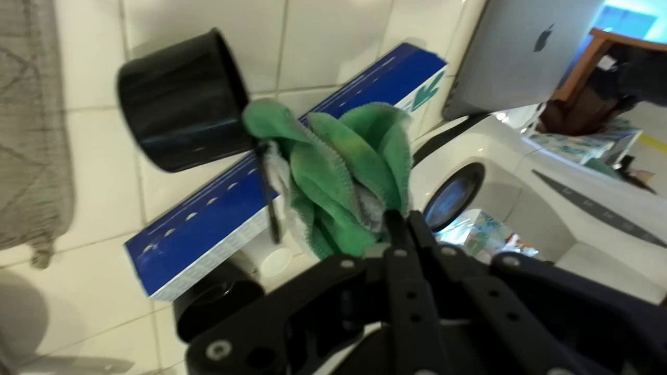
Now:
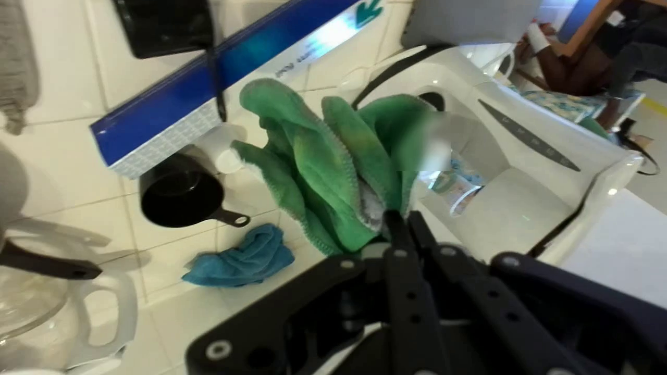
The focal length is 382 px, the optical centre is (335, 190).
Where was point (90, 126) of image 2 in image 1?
[125, 244]
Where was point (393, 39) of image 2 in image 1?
[435, 113]
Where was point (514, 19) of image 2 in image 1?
[544, 80]
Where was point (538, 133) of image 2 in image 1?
[612, 206]
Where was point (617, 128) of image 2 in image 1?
[617, 165]
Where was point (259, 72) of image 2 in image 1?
hidden
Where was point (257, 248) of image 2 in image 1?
hidden
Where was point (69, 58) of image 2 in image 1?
[107, 175]
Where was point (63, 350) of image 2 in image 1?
out of view
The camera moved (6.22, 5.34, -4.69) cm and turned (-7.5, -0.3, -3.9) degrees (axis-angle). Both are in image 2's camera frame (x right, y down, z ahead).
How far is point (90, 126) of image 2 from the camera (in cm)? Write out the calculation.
Match in image 1: (125, 244)
Lens distortion: small
With the camera's turn undone = (125, 244) rotated by (7.5, 0.3, 3.9) degrees = (128, 179)
Parallax in y = 179 − 126 = 53 px
Pixels from centre = 179 − 190 = -11 px
Depth = (focal length × move down − pixels from centre × move ahead) / parallax = (382 × 5.34 − (-11) × (-4.69)) / 53 = (2039.88 − 51.59) / 53 = 1988.29 / 53 = 37.5 cm
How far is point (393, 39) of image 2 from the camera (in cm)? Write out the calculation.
Match in image 1: (435, 113)
Lens distortion: small
With the camera's turn undone = (435, 113) rotated by (7.5, 0.3, 3.9) degrees = (448, 67)
Parallax in x = 448 − 393 = 55 px
Pixels from centre = 448 − 335 = 113 px
Depth = (focal length × move right − pixels from centre × move ahead) / parallax = (382 × 6.22 − 113 × (-4.69)) / 55 = (2376.04 − (-529.97)) / 55 = 2906.01 / 55 = 52.8 cm
